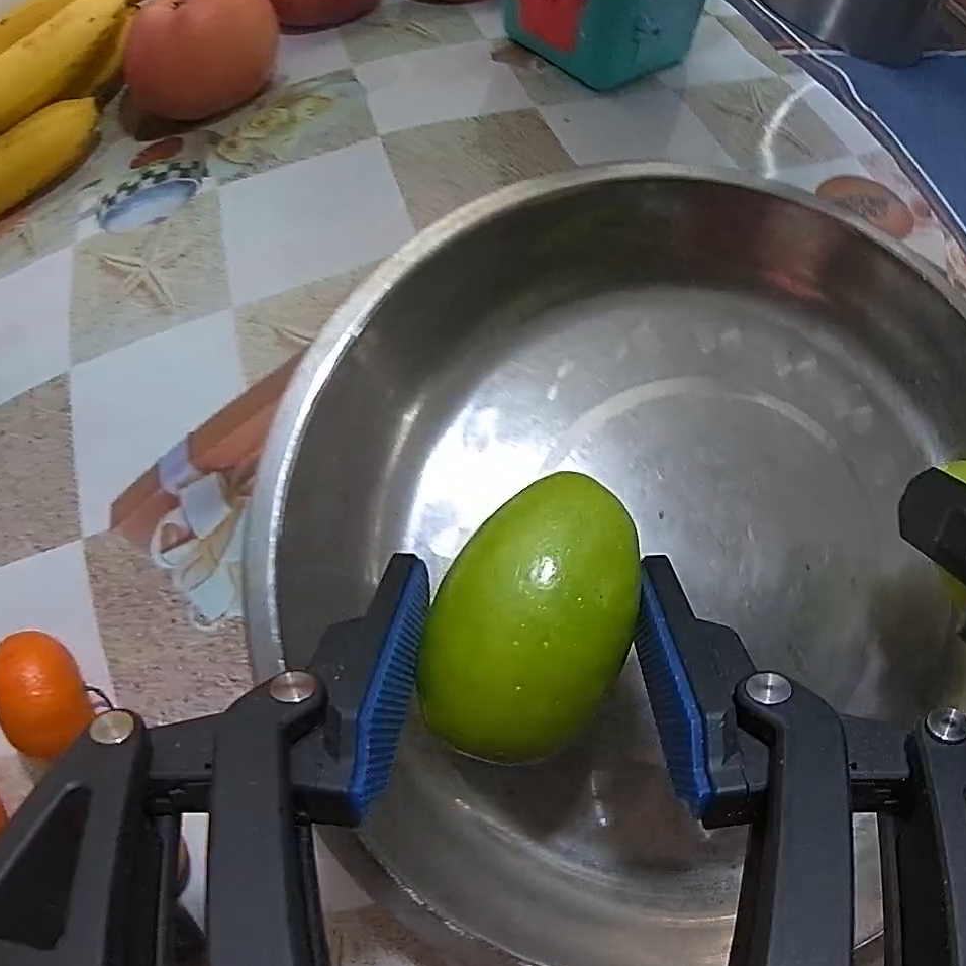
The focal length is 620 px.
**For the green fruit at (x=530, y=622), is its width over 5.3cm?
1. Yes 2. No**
2. No

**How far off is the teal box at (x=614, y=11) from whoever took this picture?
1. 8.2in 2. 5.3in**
1. 8.2in

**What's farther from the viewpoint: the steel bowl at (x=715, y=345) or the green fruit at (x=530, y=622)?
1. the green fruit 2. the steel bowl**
2. the steel bowl

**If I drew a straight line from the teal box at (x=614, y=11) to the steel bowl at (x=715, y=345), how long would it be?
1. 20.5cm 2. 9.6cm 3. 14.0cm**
3. 14.0cm

